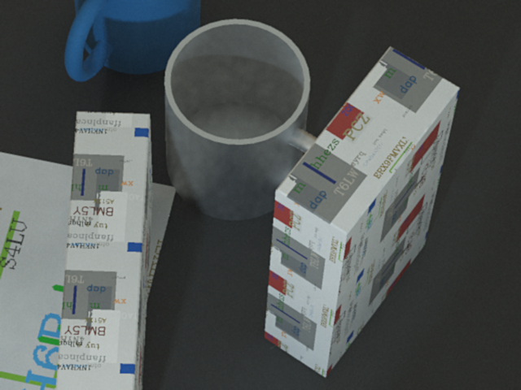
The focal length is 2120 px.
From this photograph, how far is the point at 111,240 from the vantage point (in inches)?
41.68

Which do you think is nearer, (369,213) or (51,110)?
(369,213)

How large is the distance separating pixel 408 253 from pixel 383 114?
152mm

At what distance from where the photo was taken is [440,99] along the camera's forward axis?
1.010 metres

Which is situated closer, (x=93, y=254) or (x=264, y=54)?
(x=93, y=254)

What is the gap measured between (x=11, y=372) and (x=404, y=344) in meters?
0.211

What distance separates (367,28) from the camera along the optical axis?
123.1 cm

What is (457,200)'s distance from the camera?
1181 millimetres

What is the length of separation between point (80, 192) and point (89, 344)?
3.29 inches

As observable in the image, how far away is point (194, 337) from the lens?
1138 millimetres

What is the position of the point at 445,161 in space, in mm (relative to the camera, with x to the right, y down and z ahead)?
(104, -19, 1192)

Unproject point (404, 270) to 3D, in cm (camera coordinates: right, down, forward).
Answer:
(7.9, 4.1, 115.7)

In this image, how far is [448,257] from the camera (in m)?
1.165

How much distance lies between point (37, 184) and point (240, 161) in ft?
0.435

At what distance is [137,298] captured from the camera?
1044 mm

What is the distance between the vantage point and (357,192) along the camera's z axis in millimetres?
986

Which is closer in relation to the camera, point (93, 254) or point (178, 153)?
point (93, 254)

